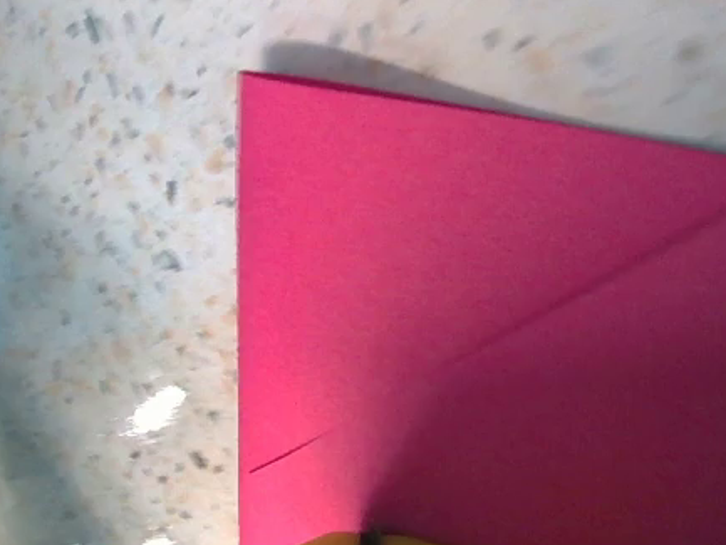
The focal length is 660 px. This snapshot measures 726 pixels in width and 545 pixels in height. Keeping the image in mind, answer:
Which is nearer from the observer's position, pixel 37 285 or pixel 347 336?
pixel 347 336

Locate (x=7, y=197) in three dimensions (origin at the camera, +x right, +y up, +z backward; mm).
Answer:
(-76, 16, -142)

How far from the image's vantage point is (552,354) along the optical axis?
65 mm

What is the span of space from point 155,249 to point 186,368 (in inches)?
0.82

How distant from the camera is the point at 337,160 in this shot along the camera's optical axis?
0.077m

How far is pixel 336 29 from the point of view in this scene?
7.6cm

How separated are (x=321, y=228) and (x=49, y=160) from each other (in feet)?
0.236

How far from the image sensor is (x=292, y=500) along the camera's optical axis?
9.6 cm

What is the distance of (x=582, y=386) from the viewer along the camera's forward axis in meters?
0.063

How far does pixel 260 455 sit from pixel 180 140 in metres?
0.049

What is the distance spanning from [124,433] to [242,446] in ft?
0.139

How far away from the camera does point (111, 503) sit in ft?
0.475

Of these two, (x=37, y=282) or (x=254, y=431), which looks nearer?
(x=254, y=431)

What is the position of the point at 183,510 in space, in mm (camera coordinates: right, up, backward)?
(-35, -46, -125)

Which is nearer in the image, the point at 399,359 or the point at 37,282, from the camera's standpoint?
the point at 399,359

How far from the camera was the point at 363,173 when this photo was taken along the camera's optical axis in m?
0.075

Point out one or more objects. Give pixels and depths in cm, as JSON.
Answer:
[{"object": "plane", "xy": [495, 349], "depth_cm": 6.8}]

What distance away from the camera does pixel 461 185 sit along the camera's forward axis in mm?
68
